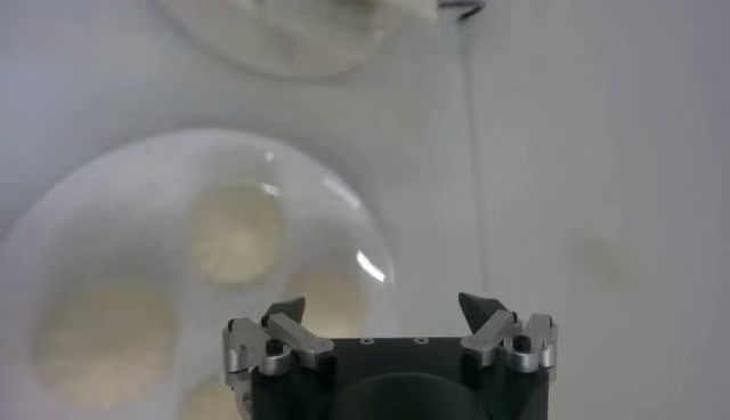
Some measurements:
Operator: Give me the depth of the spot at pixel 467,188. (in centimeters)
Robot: 50.2 cm
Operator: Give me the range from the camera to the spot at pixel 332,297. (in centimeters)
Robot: 36.5 cm
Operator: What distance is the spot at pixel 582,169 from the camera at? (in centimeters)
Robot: 42.0 cm
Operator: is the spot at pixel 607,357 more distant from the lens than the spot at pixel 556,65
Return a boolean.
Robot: false
